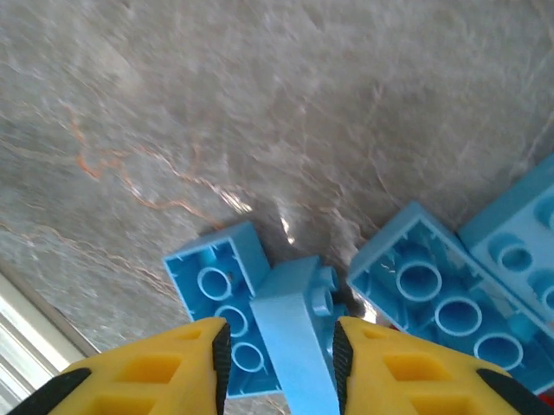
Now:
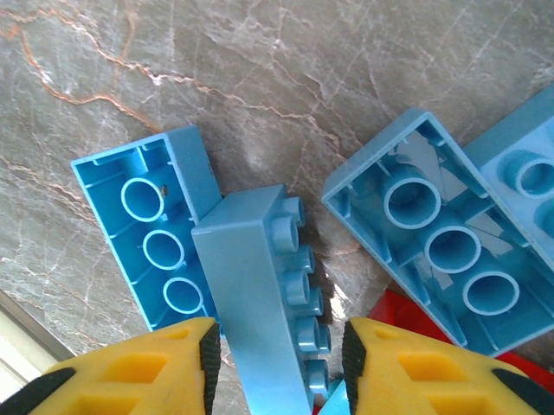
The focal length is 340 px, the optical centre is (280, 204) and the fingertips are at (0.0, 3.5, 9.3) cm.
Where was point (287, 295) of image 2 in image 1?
[327, 350]
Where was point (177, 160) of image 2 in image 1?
[239, 254]
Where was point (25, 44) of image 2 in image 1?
[122, 170]
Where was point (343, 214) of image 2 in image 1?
[365, 292]
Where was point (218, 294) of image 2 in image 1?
[273, 353]
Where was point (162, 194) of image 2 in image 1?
[228, 279]
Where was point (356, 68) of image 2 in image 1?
[366, 172]
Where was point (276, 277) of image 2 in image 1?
[316, 336]
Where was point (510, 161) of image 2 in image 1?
[493, 245]
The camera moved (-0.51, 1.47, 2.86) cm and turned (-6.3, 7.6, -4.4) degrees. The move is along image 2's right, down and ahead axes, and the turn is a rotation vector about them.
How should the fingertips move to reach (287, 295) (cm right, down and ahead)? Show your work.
Same point in image 1: (327, 350)
Lens distortion: too large to triangulate
Estimated depth: about 8.8 cm
Right of the camera = (x - centre x) * depth / focal length = (287 - 280) * 8.8 / 340 = 0.2 cm
Down from the camera = (y - centre y) * depth / focal length = (295 - 204) * 8.8 / 340 = 2.4 cm
Offset = (right, down, depth) - fingertips = (0.2, 2.4, 8.8) - (0.0, 3.5, 9.3) = (0.2, -1.1, -0.5) cm
Would the fingertips close on that exact spot? maybe
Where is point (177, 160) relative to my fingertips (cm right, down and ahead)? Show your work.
Same point in image 1: (239, 254)
Lens distortion: small
With the camera's turn undone = (239, 254) rotated by (6.3, -7.6, 4.4) degrees = (190, 212)
Shift in y = 212 - 160 = 52 px
Pixels from centre = 212 - 204 = 8 px
Depth = (focal length * move down - pixels from centre * move ahead) / shift = (340 * 1.47 - 8 * 2.86) / 52 = (499.8 - 22.88) / 52 = 476.92 / 52 = 9.2 cm
Right of the camera = (x - centre x) * depth / focal length = (177 - 280) * 9.2 / 340 = -2.8 cm
Down from the camera = (y - centre y) * depth / focal length = (160 - 204) * 9.2 / 340 = -1.2 cm
Offset = (right, down, depth) - fingertips = (-2.8, -1.2, 9.2) - (0.0, 3.5, 9.3) = (-2.8, -4.7, -0.1) cm
Would the fingertips close on that exact spot? no
